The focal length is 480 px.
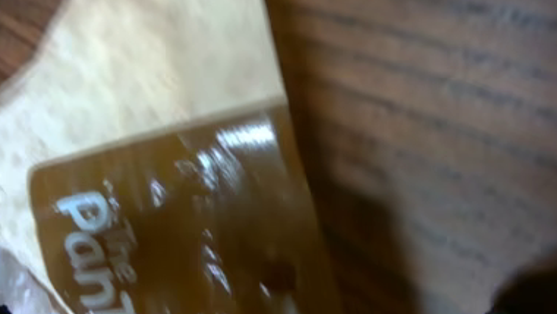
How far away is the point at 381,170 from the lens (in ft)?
0.332

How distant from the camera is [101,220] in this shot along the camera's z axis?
12.6 centimetres

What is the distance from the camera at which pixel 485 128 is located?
88 mm

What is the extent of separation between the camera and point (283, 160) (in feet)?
0.369

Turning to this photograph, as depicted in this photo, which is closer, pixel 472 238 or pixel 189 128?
pixel 472 238

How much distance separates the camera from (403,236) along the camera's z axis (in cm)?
10.3

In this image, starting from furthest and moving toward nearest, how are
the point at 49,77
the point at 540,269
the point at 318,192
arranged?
the point at 49,77
the point at 318,192
the point at 540,269

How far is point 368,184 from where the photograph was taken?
0.340ft

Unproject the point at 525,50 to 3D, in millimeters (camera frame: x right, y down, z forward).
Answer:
(41, -18, 81)

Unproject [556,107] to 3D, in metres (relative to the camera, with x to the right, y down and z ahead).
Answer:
(0.046, -0.008, 0.081)

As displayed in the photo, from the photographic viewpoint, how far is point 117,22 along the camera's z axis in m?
0.127

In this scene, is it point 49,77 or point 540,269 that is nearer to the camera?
point 540,269

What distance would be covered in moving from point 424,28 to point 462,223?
39 millimetres

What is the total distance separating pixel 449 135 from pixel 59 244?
102mm

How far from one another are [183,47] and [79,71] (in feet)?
0.132

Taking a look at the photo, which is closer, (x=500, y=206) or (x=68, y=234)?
(x=500, y=206)

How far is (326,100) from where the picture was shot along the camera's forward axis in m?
0.103

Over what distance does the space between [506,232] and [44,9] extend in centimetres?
14.1

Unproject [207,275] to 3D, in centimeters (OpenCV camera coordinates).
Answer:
(-1.8, 3.0, 12.1)

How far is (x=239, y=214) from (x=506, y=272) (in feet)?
0.194

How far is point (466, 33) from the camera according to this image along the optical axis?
0.278 feet

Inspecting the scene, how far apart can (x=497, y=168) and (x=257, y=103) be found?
52 millimetres

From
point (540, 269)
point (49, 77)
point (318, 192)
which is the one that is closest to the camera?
point (540, 269)
